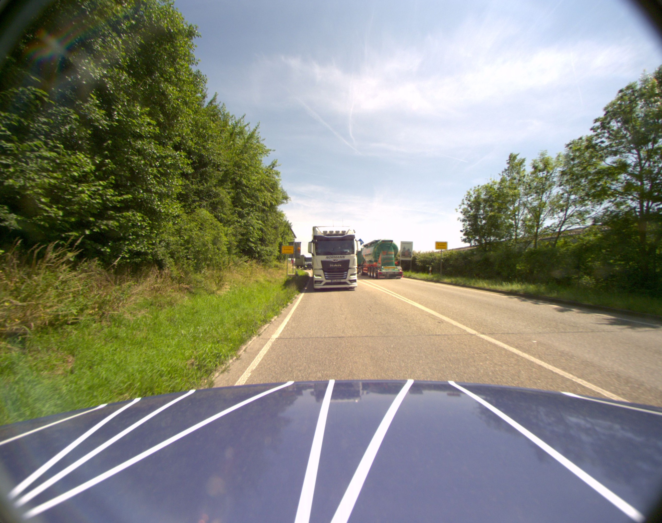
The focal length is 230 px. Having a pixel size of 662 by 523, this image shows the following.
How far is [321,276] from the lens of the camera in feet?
41.5

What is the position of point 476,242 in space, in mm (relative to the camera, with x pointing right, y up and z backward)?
(11279, 1662, -18228)

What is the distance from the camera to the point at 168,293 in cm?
716

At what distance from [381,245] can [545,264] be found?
11.0 m

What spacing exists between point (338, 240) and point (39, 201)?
37.4 ft

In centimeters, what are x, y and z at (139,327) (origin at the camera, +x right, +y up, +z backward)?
(-422, -138, -510)

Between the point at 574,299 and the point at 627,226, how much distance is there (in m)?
4.21

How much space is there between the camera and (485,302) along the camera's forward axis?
916cm

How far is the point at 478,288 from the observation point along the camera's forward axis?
41.6 feet

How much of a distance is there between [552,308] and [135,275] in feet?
43.8

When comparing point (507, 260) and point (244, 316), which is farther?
point (507, 260)

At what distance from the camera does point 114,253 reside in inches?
218

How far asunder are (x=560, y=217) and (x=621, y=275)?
14.9 ft

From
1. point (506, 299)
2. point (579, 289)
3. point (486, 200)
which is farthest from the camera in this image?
point (486, 200)

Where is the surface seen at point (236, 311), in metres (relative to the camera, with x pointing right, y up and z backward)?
(-3.17, -1.58, -7.71)

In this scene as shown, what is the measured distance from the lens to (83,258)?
17.2 feet

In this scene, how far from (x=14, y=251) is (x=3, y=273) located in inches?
19.6

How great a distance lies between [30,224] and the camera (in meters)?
4.20

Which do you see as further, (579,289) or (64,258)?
(579,289)

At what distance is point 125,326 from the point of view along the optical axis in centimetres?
475

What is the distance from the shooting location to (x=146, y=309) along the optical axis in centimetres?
605

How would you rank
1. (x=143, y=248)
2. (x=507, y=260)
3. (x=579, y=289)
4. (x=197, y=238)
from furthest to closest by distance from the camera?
(x=507, y=260)
(x=579, y=289)
(x=197, y=238)
(x=143, y=248)

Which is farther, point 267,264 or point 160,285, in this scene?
point 267,264
